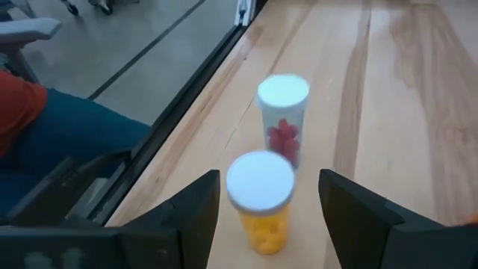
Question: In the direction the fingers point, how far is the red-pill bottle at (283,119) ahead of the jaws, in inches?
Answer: 0.8 in from the fingertips.

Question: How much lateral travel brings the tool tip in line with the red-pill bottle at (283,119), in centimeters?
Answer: Approximately 1.1 cm to the right.

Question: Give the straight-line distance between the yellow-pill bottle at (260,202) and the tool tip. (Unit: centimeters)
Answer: 2.6 cm in a straight line.

